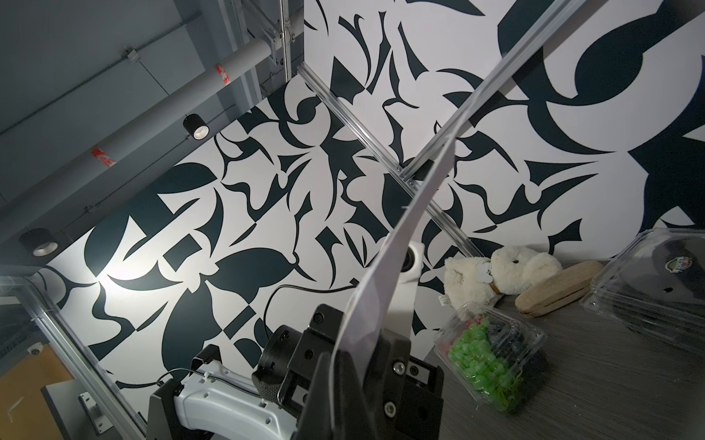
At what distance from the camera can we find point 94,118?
2095 millimetres

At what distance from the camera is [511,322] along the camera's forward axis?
0.461 meters

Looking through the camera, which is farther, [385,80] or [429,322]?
[429,322]

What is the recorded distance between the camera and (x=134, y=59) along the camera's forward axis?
6.861 ft

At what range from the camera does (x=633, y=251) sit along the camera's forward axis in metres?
0.396

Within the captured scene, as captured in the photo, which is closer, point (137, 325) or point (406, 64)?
point (406, 64)

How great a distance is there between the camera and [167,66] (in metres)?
2.346

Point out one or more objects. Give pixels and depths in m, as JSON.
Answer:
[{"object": "sheet", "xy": [375, 288], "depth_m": 0.103}]

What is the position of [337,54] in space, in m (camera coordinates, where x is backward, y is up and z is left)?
(-0.741, 0.459, 0.049)

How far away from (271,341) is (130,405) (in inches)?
27.97

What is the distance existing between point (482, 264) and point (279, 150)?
0.687 metres

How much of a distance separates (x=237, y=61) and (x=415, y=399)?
2554 mm

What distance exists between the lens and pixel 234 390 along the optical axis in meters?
0.296

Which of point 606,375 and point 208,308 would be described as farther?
point 208,308

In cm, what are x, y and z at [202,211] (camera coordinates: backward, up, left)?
(-73.8, 2.5, 46.0)

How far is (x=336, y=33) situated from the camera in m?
0.690

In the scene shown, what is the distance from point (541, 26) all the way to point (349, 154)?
0.575m

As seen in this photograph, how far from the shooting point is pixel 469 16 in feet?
1.472
